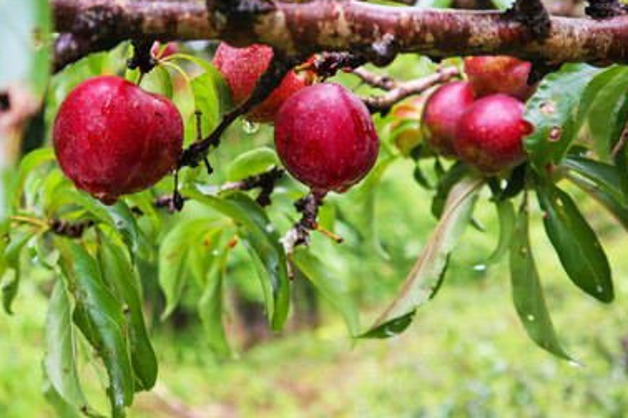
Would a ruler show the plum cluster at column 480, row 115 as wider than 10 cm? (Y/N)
N.

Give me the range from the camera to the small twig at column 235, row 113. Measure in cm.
About 34.1 cm.

